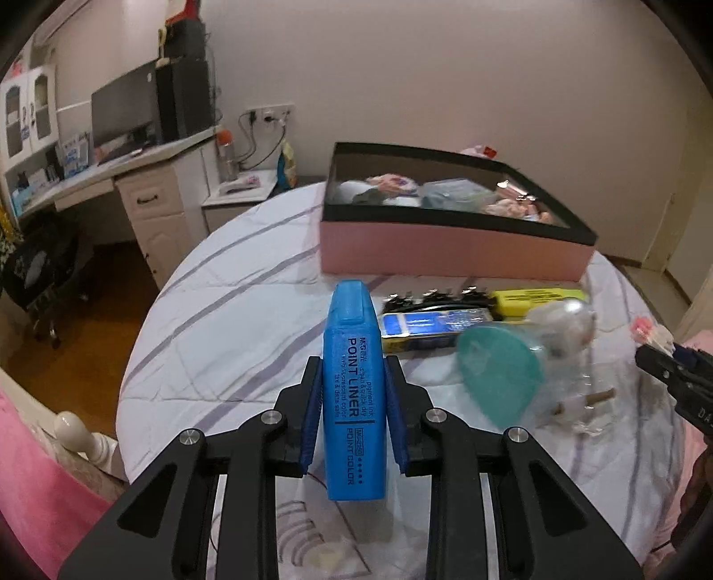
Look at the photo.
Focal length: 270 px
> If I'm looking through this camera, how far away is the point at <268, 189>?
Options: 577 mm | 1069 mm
1069 mm
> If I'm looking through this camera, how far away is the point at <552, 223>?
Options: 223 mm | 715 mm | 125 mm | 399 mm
223 mm
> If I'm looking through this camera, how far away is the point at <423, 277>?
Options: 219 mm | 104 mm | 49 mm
219 mm
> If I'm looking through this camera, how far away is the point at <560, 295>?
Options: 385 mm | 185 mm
185 mm
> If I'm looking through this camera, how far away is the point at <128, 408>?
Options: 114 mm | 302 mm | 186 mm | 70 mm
114 mm
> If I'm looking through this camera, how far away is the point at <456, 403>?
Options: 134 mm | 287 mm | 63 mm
134 mm
